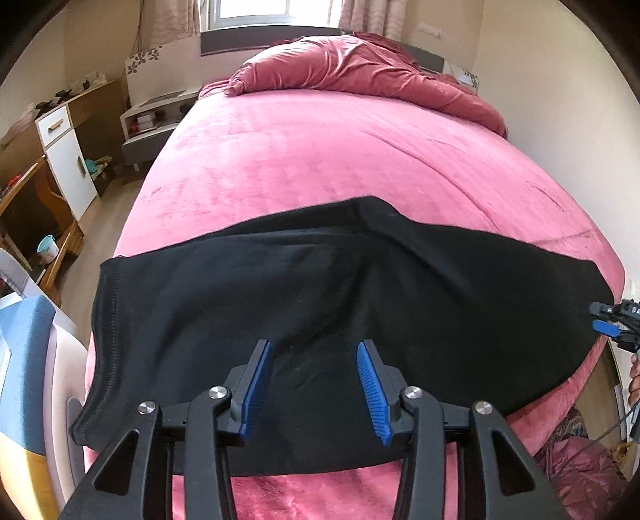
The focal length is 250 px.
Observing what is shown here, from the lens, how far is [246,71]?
0.722 meters

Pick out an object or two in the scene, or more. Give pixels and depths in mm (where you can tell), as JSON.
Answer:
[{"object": "bunched pink duvet", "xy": [361, 68], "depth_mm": 799}, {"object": "pink bed", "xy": [320, 160], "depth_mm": 382}, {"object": "white cabinet", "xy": [64, 155]}, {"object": "white bedside table", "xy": [156, 116], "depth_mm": 1137}]

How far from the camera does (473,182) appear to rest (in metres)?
0.411

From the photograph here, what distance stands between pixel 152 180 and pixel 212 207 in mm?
181

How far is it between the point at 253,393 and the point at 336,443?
10.1 centimetres

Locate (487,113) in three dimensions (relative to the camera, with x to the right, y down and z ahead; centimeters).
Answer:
(101.0, -94.4, 94.0)

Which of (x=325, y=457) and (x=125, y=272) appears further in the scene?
(x=125, y=272)

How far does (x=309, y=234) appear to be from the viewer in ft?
0.765

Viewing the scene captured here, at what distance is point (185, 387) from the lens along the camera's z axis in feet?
0.480

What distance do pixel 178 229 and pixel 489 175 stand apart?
65.9 centimetres

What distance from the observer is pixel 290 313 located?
19.0cm

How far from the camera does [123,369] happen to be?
147 millimetres

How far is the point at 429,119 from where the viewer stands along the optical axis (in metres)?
0.715

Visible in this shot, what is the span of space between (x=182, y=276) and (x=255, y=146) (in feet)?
1.065

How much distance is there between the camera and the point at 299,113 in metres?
0.567

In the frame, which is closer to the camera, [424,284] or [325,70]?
[424,284]

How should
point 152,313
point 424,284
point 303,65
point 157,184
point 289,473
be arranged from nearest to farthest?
point 289,473
point 152,313
point 424,284
point 157,184
point 303,65

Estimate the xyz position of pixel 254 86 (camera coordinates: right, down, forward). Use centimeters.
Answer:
(-24.7, -76.3, 76.2)
